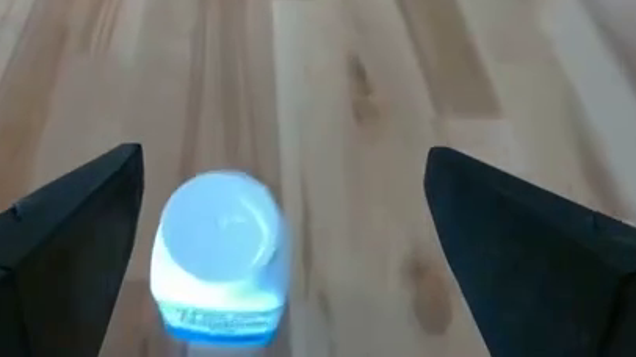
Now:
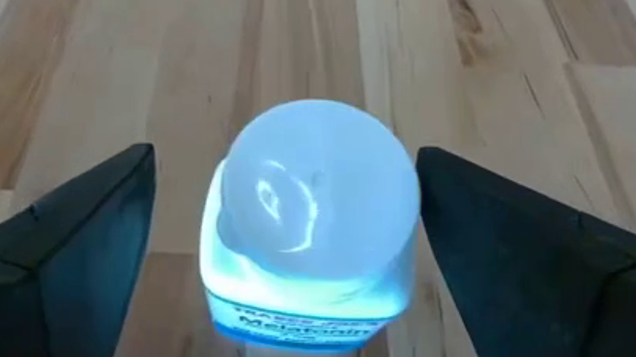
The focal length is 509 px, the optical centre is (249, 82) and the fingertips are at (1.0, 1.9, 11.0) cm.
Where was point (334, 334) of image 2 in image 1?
[244, 326]
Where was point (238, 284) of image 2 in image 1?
[177, 287]
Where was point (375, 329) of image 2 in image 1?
[271, 322]
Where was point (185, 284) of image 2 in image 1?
[142, 303]
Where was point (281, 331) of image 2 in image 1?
[209, 326]
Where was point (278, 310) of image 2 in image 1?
[198, 308]
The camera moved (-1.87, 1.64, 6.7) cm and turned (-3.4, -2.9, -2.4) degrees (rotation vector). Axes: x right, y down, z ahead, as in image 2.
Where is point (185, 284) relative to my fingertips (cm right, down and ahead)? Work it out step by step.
In image 1: (142, 303)
Lens distortion: small
Without the rotation = (142, 303) rotated by (3.4, 2.9, 2.4) degrees = (163, 262)
Shift in x = 163 − 185 = -22 px
Pixels from centre = 163 − 249 = -86 px
Depth = (focal length × move right − pixels from centre × move ahead) / shift = (509 × (-1.87) − (-86) × 6.7) / (-22) = (-951.83 − (-576.2)) / (-22) = -375.63 / (-22) = 17.1 cm
Right of the camera = (x − centre x) × depth / focal length = (185 − 249) × 17.1 / 509 = -2.2 cm
Down from the camera = (y − centre y) × depth / focal length = (284 − 82) × 17.1 / 509 = 6.8 cm
From the fingertips = (right, down, depth) − fingertips = (-2.2, 6.8, 17.1) − (1.0, 1.9, 11.0) = (-3.2, 4.9, 6.1) cm
Between the fingers? no
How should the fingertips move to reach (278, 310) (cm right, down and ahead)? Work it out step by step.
In image 1: (198, 308)
Lens distortion: small
Without the rotation = (198, 308) rotated by (3.4, 2.9, 2.4) degrees = (216, 270)
Shift in x = 216 − 278 = -62 px
Pixels from centre = 216 − 249 = -33 px
Depth = (focal length × move right − pixels from centre × move ahead) / shift = (509 × (-1.87) − (-33) × 6.7) / (-62) = (-951.83 − (-221.1)) / (-62) = -730.73 / (-62) = 11.8 cm
Right of the camera = (x − centre x) × depth / focal length = (278 − 249) × 11.8 / 509 = 0.7 cm
Down from the camera = (y − centre y) × depth / focal length = (310 − 82) × 11.8 / 509 = 5.3 cm
From the fingertips = (right, down, depth) − fingertips = (0.7, 5.3, 11.8) − (1.0, 1.9, 11.0) = (-0.3, 3.4, 0.8) cm
Between the fingers? no
